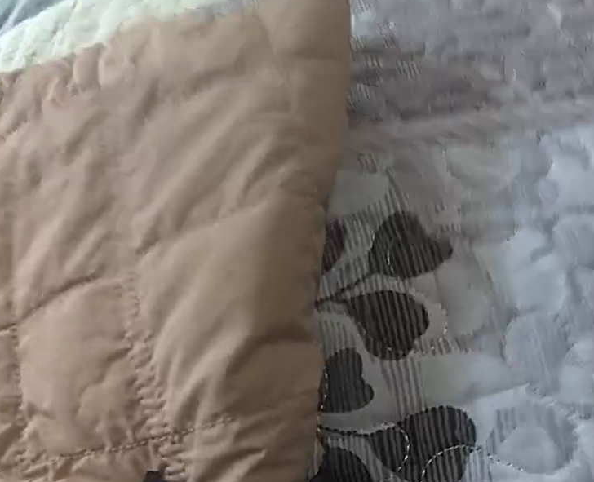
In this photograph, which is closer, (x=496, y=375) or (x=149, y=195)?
(x=496, y=375)

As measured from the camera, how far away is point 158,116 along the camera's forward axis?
0.16 metres

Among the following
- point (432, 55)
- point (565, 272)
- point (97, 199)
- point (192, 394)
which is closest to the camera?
point (192, 394)

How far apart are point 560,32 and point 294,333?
0.601 feet

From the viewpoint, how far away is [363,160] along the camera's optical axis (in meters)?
0.17

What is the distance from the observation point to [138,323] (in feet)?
0.40

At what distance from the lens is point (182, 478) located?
101 millimetres

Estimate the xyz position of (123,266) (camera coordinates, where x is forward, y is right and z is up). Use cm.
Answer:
(13.3, -4.8, -0.6)

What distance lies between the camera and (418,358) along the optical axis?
0.13 meters

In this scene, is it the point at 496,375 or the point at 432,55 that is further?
the point at 432,55

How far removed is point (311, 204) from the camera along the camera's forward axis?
0.414 feet

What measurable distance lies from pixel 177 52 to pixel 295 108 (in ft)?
0.21

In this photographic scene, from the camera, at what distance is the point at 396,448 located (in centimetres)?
11.6

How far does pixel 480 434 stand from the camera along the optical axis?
4.39 inches

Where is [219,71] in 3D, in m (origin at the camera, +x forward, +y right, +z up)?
(0.156, -0.023, 0.056)

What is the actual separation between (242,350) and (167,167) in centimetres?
6.4

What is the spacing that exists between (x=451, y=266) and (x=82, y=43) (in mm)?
320

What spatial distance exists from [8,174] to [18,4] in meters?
0.69

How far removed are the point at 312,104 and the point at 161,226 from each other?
5.5 centimetres

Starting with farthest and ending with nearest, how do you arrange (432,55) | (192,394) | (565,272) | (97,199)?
(432,55) → (97,199) → (565,272) → (192,394)

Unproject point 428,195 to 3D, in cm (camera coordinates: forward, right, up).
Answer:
(15.6, 4.2, 1.6)

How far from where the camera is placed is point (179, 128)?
0.15 metres

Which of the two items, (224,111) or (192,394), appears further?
(224,111)
